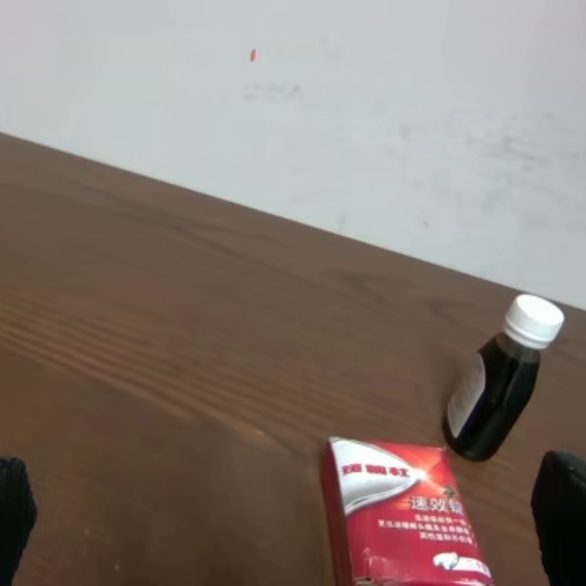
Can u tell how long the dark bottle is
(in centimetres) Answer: It comes to about 11.6cm.
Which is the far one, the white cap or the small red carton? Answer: My answer is the white cap.
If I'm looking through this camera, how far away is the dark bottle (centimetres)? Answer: Looks like 32.8cm.
